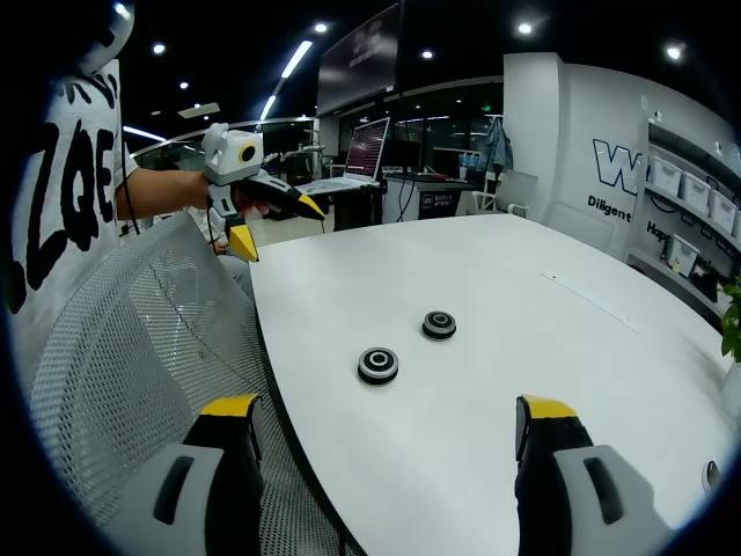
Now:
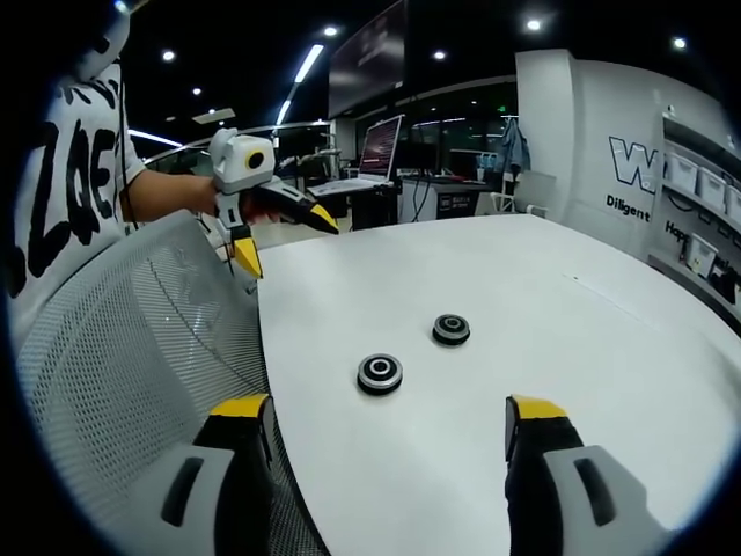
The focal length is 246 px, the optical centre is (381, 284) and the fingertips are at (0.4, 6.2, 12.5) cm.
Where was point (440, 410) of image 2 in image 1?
[433, 397]
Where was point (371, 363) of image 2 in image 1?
[370, 355]
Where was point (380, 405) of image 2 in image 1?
[379, 394]
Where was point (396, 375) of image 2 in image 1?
[393, 367]
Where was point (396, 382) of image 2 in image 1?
[393, 373]
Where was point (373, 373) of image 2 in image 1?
[372, 364]
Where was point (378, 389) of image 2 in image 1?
[377, 379]
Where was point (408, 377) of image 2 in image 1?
[402, 368]
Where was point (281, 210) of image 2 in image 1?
[269, 201]
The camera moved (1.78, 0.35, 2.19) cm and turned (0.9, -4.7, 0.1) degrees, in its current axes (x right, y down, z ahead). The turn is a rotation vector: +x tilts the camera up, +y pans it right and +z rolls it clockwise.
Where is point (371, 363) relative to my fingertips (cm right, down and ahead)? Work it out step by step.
Match in image 1: (370, 355)
Lens distortion: small
Corrected for the turn = (370, 355) rotated by (-0.9, 4.7, -0.1) degrees = (390, 359)
Parallax in x = 390 - 371 = 19 px
Pixels from centre = 390 - 381 = 9 px
Depth = (focal length * move right - pixels from centre * move ahead) / parallax = (246 * 1.78 - 9 * 2.19) / 19 = (437.88 - 19.71) / 19 = 418.17 / 19 = 22.0 cm
Right of the camera ≈ -1.0 cm
Down from the camera ≈ 7.3 cm
Offset = (right, down, depth) - fingertips = (-1.0, 7.3, 22.0) - (0.4, 6.2, 12.5) = (-1.4, 1.1, 9.5) cm
Would closing now pinch that exact spot? no
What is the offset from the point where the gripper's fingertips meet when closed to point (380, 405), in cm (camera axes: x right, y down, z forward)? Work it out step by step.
Match in image 1: (379, 394)
Lens distortion: small
Corrected for the turn = (379, 394) rotated by (-0.9, 4.7, -0.1) degrees = (399, 399)
Parallax in x = 399 - 380 = 19 px
Pixels from centre = 399 - 381 = 18 px
Depth = (focal length * move right - pixels from centre * move ahead) / parallax = (246 * 1.78 - 18 * 2.19) / 19 = (437.88 - 39.42) / 19 = 398.46 / 19 = 21.0 cm
Right of the camera ≈ -0.1 cm
Down from the camera ≈ 11.3 cm
Offset = (right, down, depth) - fingertips = (-0.1, 11.3, 21.0) - (0.4, 6.2, 12.5) = (-0.5, 5.1, 8.5) cm
Would closing now pinch that exact spot? no
